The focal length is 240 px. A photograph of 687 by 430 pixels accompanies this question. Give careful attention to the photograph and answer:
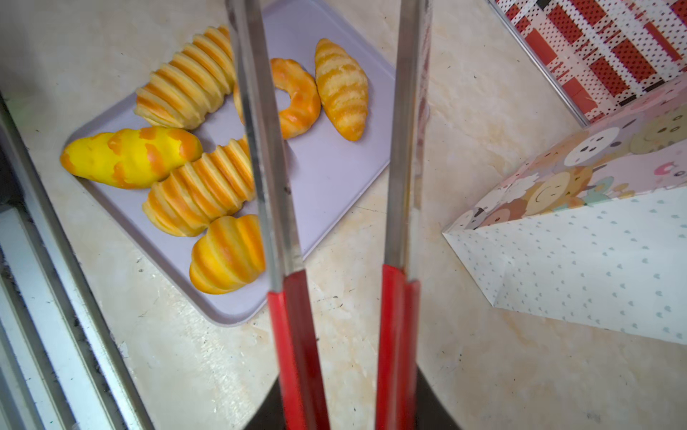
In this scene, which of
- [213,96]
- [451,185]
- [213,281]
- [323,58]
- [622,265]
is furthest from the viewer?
[451,185]

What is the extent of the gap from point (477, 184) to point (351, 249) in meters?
0.208

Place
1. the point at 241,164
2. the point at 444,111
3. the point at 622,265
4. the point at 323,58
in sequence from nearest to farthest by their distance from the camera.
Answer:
1. the point at 622,265
2. the point at 241,164
3. the point at 323,58
4. the point at 444,111

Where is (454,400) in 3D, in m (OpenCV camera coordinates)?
(0.122, 0.204, 0.275)

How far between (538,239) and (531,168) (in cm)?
10.7

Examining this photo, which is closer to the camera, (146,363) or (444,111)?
(146,363)

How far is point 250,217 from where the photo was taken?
25.0cm

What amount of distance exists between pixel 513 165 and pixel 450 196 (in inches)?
4.91

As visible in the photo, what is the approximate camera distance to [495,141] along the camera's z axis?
1.226 feet

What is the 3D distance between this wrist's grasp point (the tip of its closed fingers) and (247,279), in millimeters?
174

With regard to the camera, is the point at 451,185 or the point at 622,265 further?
the point at 451,185

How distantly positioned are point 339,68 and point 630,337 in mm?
523

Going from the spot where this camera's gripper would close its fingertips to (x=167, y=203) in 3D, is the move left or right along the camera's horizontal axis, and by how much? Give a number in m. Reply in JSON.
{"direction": "left", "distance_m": 0.172}

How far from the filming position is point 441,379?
0.278m

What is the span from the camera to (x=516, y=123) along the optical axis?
0.390 meters

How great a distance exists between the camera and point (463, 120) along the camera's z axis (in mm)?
371

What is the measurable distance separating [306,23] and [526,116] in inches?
14.87

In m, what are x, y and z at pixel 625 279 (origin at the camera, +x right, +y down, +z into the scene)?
(0.193, 0.045, 0.166)

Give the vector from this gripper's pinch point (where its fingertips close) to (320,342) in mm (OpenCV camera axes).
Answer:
(-29, 86, 170)

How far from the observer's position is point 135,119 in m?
0.282

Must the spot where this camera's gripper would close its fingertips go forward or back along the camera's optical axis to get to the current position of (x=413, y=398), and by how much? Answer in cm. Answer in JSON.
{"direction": "back", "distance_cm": 3.7}

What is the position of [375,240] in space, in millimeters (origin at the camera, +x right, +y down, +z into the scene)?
(34, 36, 301)

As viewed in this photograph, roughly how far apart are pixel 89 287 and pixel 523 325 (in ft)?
1.631

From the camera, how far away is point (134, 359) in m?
0.231

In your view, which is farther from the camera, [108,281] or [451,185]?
[451,185]

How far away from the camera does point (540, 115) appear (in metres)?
0.404

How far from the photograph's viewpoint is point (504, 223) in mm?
230
